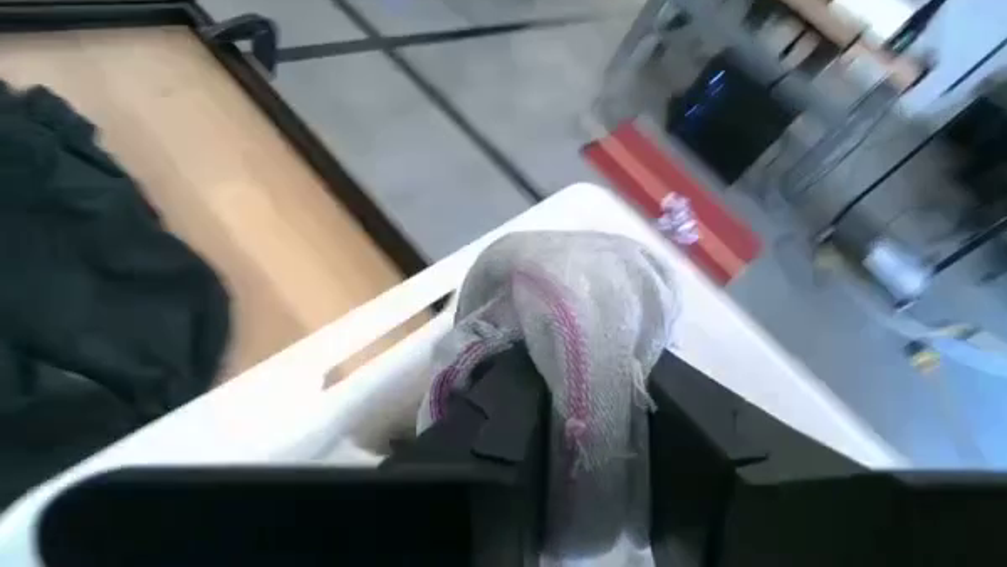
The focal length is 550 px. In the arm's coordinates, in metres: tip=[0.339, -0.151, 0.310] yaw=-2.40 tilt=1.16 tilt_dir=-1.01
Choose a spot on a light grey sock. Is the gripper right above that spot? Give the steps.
Light grey sock: at (564, 326)
Going straight down, the gripper lands at: (589, 357)
Offset right in the image: about -0.016 m
Offset up in the image: about -0.011 m (as if seen from straight overhead; perspective puts the point's pixel above the landing spot)
Image right, in the arm's axes = (cos(yaw), sin(yaw)) = (cos(-2.40), sin(-2.40)) = (-0.737, -0.675)
Image up, in the arm's axes = (-sin(yaw), cos(yaw)) = (0.675, -0.737)
Move = offset right * image right + offset up * image up = -0.016 * (-0.737, -0.675) + (-0.011) * (0.675, -0.737) = (0.004, 0.019) m
Goal = tip + move = (0.339, -0.151) + (0.004, 0.019) = (0.343, -0.132) m
Length of the move = sqrt(0.004^2 + 0.019^2) = 0.019 m
Lined up (within 0.02 m)? 0.019 < 0.02, so yes
